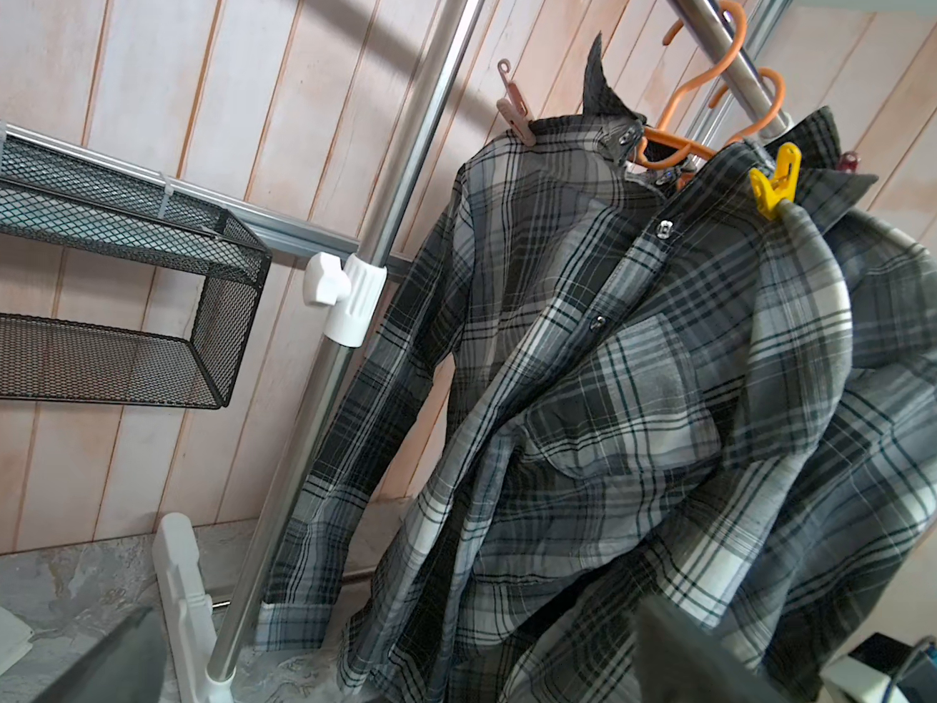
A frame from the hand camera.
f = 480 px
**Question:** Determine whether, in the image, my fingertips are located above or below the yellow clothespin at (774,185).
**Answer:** Below.

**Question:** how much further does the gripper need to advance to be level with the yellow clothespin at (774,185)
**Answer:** 0.259 m.

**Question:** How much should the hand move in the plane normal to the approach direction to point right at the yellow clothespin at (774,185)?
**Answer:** 0.242 m to the right and 0.036 m up.

